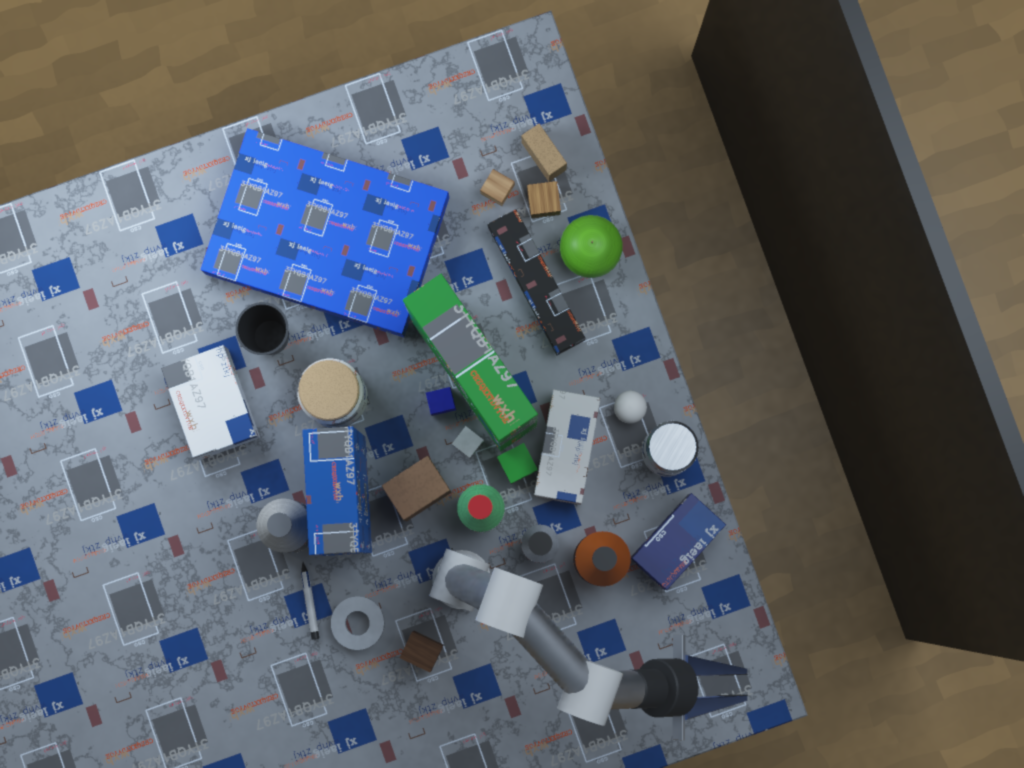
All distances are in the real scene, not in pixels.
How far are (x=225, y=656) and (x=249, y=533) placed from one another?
162 millimetres

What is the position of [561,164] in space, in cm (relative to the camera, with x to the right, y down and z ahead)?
(6.4, -28.4, 307.6)

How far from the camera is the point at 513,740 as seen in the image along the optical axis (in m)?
3.076

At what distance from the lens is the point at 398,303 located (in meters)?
3.068

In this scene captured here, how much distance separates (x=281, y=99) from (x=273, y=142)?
0.806 m

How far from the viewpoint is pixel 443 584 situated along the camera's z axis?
2.936m

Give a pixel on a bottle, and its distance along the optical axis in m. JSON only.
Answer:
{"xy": [481, 508], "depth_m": 2.924}

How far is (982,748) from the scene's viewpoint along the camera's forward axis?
3.789 m

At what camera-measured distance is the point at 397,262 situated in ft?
10.078

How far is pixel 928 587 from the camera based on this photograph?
11.186 ft

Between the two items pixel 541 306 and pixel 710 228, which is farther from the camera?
pixel 710 228

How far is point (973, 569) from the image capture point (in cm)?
302.0

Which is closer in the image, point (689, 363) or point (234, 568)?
point (234, 568)

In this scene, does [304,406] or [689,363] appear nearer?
[304,406]

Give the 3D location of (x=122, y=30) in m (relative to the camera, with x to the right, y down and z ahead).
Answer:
(-0.637, -0.578, 3.884)

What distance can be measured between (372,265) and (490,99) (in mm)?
278

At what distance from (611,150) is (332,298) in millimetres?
928

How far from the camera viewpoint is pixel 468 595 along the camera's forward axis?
2784 mm
